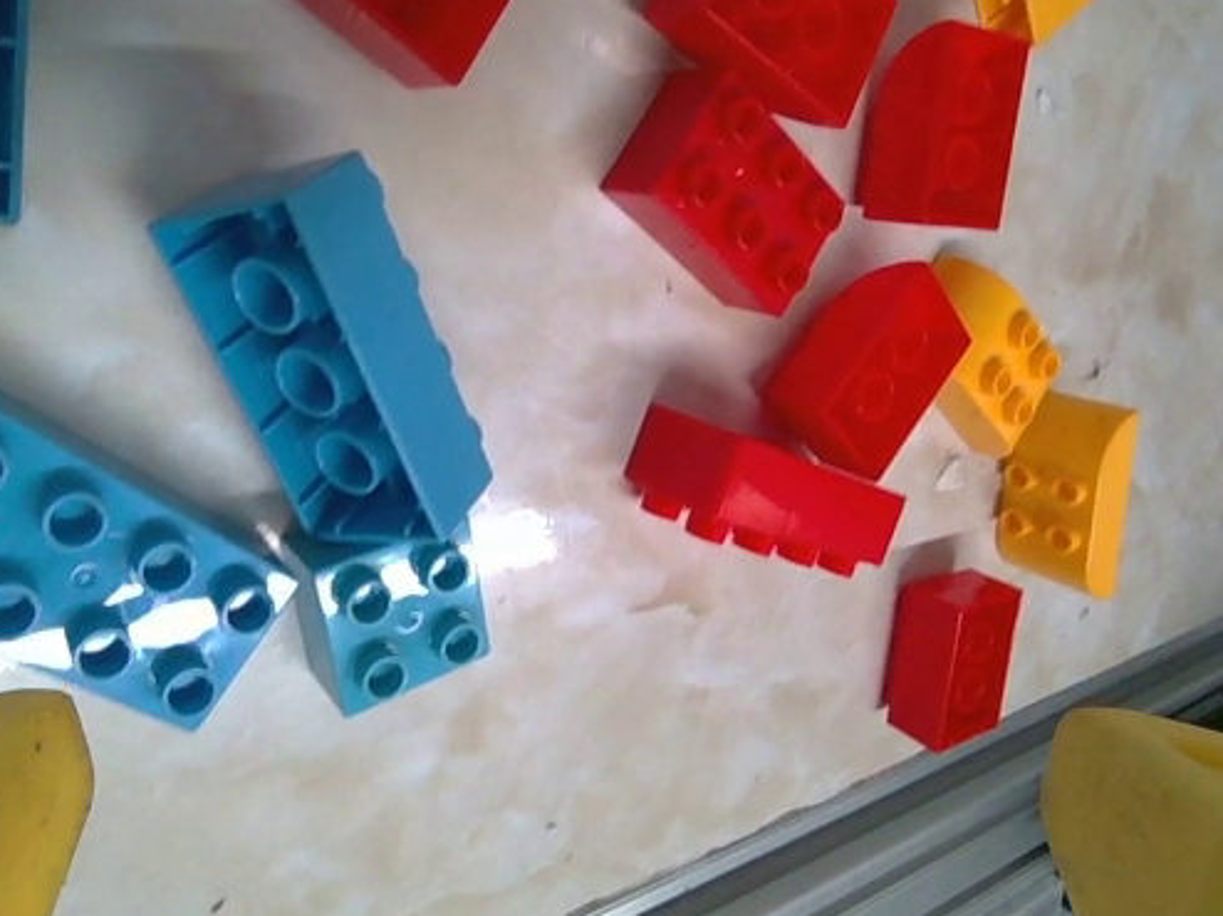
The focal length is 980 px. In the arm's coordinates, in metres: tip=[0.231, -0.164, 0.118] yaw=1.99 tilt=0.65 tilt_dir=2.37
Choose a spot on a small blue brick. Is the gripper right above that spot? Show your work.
Small blue brick: pixel (293, 273)
Going straight down, the gripper lands at: (235, 470)
Offset right in the image ≈ 0.004 m
Offset up in the image ≈ 0.038 m
Image right, in the arm's axes = (cos(yaw), sin(yaw)) = (cos(1.99), sin(1.99)) = (-0.407, 0.913)
Image up, in the arm's axes = (-sin(yaw), cos(yaw)) = (-0.913, -0.407)
Move = offset right · image right + offset up · image up = 0.004 · (-0.407, 0.913) + 0.038 · (-0.913, -0.407) = (-0.036, -0.012) m
New position = tip + move = (0.231, -0.164) + (-0.036, -0.012) = (0.195, -0.176) m
Distance to move = √((-0.036)² + (-0.012)²) = 0.038 m
Lined up (within 0.02 m)? 0.038 ≥ 0.02, so no
